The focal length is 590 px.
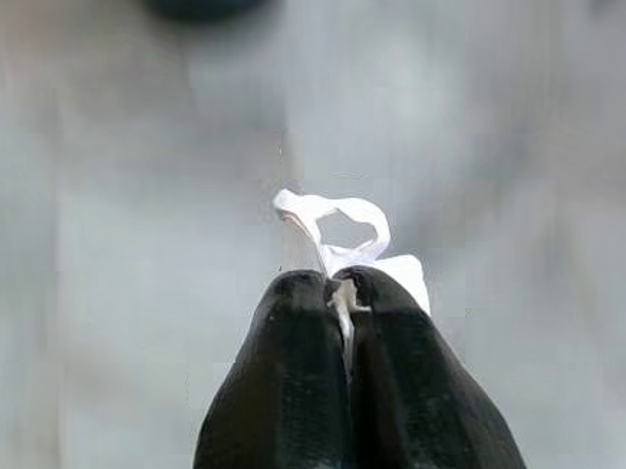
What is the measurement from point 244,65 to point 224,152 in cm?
14.8

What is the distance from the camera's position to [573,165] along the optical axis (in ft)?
2.686

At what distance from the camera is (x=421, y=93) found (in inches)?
32.99

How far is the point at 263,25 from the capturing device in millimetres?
891

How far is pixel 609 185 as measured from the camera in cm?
81.5

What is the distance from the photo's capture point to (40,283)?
77.4 centimetres

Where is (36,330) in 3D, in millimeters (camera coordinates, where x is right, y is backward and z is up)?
(-369, -758, -129)

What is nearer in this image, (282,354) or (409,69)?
(282,354)

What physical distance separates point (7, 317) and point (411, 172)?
22.89 inches

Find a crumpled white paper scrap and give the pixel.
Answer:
[343,231]

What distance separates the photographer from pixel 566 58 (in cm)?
86.3

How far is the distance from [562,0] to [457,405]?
977 millimetres

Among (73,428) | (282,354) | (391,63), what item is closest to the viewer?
(282,354)

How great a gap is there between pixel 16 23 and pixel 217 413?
3.406 feet

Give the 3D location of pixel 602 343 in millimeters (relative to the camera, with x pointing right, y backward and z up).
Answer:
(346, -707, -131)

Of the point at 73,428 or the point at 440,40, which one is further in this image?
the point at 440,40

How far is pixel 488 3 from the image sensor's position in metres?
0.890

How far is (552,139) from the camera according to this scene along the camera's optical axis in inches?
32.54
